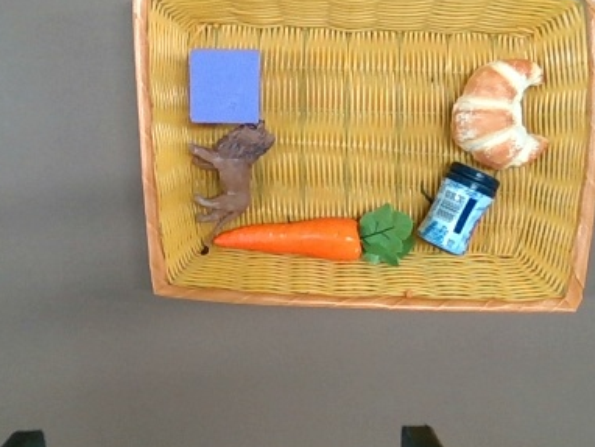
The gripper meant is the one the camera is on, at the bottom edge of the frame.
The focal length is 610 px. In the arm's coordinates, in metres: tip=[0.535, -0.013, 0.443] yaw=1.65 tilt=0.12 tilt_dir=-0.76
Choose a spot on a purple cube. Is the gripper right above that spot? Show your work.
Purple cube: at (223, 73)
Going straight down, the gripper lands at: (290, 191)
Error right in the picture ~ -0.052 m
Error up in the picture ~ 0.110 m
Picture right, in the arm's axes = (cos(yaw), sin(yaw)) = (cos(1.65), sin(1.65)) = (-0.079, 0.997)
Picture up, in the arm's axes = (-sin(yaw), cos(yaw)) = (-0.997, -0.079)
Move = error right * picture right + error up * picture up = -0.052 * (-0.079, 0.997) + 0.110 * (-0.997, -0.079) = (-0.106, -0.061) m
Goal = tip + move = (0.535, -0.013) + (-0.106, -0.061) = (0.429, -0.074) m
Distance to move = sqrt((-0.106)**2 + (-0.061)**2) = 0.122 m
Lined up (within 0.02 m)? 0.122 >= 0.02, so no
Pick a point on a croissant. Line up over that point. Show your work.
Croissant: at (486, 125)
Going straight down, the gripper lands at: (290, 191)
Error right in the picture ~ 0.173 m
Error up in the picture ~ 0.065 m
Picture right, in the arm's axes = (cos(yaw), sin(yaw)) = (cos(1.65), sin(1.65)) = (-0.079, 0.997)
Picture up, in the arm's axes = (-sin(yaw), cos(yaw)) = (-0.997, -0.079)
Move = error right * picture right + error up * picture up = 0.173 * (-0.079, 0.997) + 0.065 * (-0.997, -0.079) = (-0.078, 0.167) m
Goal = tip + move = (0.535, -0.013) + (-0.078, 0.167) = (0.457, 0.154) m
Distance to move = sqrt((-0.078)**2 + 0.167**2) = 0.184 m
Lined up to begin with (within 0.02 m)? 0.184 >= 0.02, so no
